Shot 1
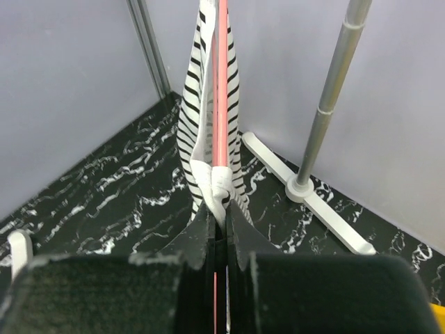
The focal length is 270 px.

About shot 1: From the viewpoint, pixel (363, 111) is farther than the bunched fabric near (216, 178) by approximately 30.5 cm.
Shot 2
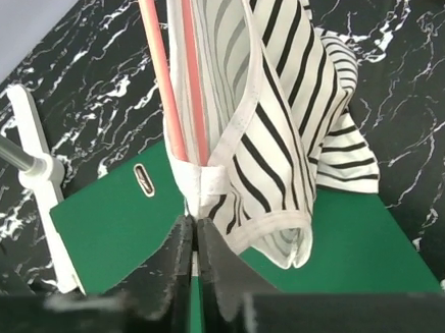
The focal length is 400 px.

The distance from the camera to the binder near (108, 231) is 43.0 cm.
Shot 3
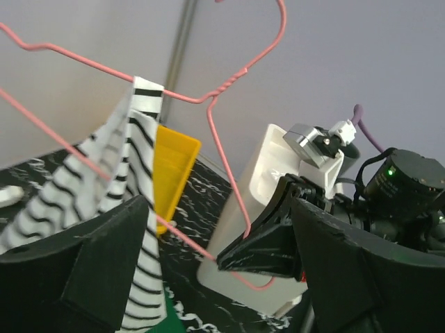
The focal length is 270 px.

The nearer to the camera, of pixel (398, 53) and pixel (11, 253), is pixel (11, 253).
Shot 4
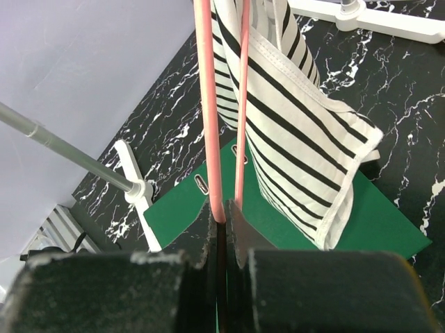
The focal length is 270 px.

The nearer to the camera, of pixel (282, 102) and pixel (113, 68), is pixel (282, 102).
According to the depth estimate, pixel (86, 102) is 70.7 cm from the camera.
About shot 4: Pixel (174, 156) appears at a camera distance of 61.6 cm.
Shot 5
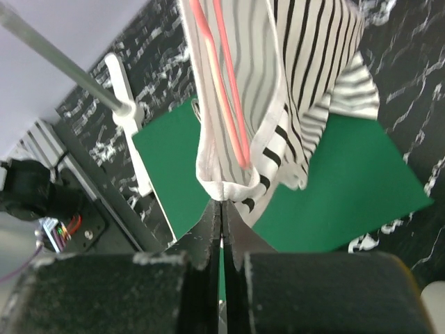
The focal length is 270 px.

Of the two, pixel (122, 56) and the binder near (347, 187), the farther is pixel (122, 56).
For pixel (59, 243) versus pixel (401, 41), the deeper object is pixel (59, 243).
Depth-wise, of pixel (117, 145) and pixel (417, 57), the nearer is pixel (417, 57).
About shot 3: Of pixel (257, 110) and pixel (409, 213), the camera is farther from pixel (257, 110).
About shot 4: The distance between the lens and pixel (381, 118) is 43.1 cm.
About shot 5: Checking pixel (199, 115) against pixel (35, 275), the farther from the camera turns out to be pixel (199, 115).
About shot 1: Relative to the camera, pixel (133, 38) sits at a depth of 64.2 cm.
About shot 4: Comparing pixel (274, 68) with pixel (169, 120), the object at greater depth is pixel (169, 120).
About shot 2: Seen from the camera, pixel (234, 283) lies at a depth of 8.5 cm.
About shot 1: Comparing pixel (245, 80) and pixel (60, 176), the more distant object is pixel (60, 176).
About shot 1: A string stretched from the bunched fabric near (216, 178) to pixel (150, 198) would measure 52.1 cm.
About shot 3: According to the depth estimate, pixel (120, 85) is 76.9 cm from the camera.
